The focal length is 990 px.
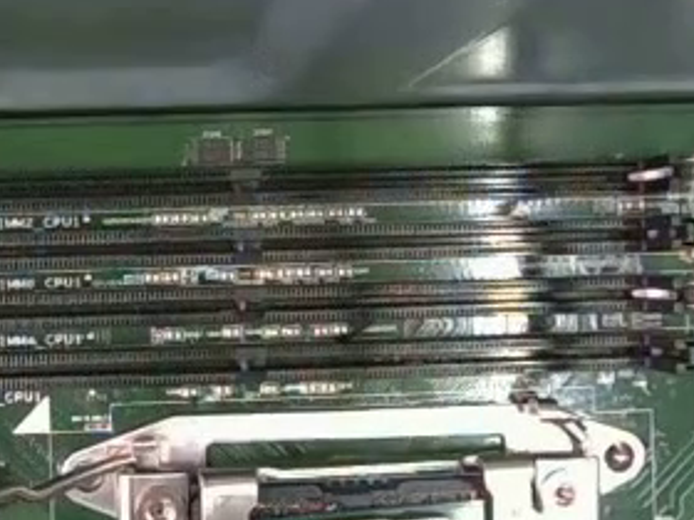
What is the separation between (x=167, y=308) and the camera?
170mm

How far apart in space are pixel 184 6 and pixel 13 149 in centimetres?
6.2

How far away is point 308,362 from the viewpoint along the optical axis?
0.17 meters

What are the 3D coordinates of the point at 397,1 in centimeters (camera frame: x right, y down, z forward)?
(0.6, -3.1, 11.8)

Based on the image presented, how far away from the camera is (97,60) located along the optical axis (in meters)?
0.14

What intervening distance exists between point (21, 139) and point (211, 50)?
0.05 meters

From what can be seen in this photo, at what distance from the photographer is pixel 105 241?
0.17m

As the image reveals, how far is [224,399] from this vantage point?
17.2 centimetres

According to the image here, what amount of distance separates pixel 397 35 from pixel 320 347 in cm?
6.2

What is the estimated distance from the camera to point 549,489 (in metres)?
0.18

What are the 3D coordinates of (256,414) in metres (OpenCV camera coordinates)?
(-0.016, 0.027, 0.173)

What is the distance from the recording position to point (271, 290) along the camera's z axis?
0.568 ft

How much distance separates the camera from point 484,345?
181 mm

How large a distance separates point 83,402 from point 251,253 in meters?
0.04

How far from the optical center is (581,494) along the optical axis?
7.13 inches

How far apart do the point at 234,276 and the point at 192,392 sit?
0.02 m

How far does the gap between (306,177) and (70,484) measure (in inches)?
2.68

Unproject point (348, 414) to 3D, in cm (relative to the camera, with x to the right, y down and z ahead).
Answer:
(0.0, 2.7, 17.6)
